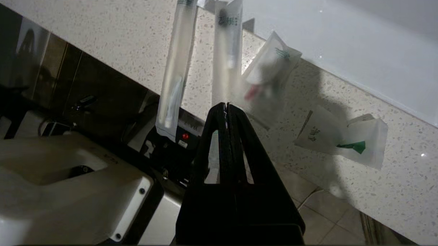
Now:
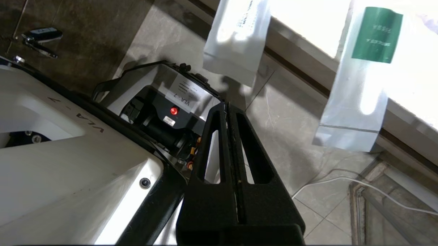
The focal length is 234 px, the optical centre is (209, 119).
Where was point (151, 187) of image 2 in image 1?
[145, 193]
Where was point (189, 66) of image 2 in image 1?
hidden
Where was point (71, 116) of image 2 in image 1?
[101, 157]
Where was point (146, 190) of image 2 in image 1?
[143, 195]
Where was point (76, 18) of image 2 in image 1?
[107, 75]
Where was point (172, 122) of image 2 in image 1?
[185, 144]
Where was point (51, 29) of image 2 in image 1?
[91, 96]
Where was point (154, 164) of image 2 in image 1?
[146, 180]
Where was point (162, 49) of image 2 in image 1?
hidden
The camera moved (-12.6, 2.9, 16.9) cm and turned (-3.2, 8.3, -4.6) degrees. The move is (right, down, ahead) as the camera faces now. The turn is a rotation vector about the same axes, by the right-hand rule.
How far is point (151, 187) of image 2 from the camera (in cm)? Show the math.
Same point in image 1: (145, 193)
Lens distortion: small
Corrected for the turn = (145, 193) rotated by (3.2, -8.3, 4.6) degrees = (103, 175)
Parallax in x = 103 - 151 = -48 px
Pixels from centre = 103 - 209 = -106 px
Depth = (focal length × move right - pixels from centre × move ahead) / parallax = (234 × (-12.6) - (-106) × 16.9) / (-48) = (-2948.4 - (-1791.4)) / (-48) = -1157 / (-48) = 24.1 cm
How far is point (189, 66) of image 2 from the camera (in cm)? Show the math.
Same point in image 1: hidden, so can't triangulate
Depth by eye ≈ 101.0 cm
